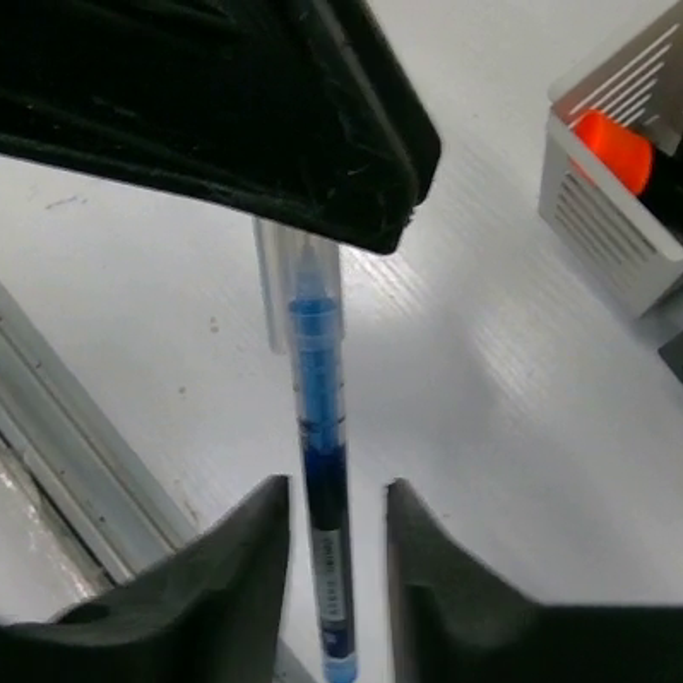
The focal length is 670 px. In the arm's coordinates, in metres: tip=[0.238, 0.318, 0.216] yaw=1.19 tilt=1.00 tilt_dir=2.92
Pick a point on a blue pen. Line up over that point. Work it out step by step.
Blue pen: at (322, 463)
Spot straight below the gripper: (336, 492)
Gap right in the picture ≈ 0.001 m
Gap up in the picture ≈ 0.007 m
Picture right, in the arm's axes = (cos(yaw), sin(yaw)) = (cos(1.19), sin(1.19)) = (0.372, 0.928)
Picture up, in the arm's axes = (-sin(yaw), cos(yaw)) = (-0.928, 0.372)
Move = gap right * picture right + gap up * picture up = 0.001 * (0.372, 0.928) + 0.007 * (-0.928, 0.372) = (-0.006, 0.004) m
New position = tip + move = (0.238, 0.318) + (-0.006, 0.004) = (0.232, 0.322) m
Length of the move = sqrt((-0.006)^2 + 0.004^2) = 0.007 m
Already lined up (within 0.02 m)? 0.007 < 0.02, so yes
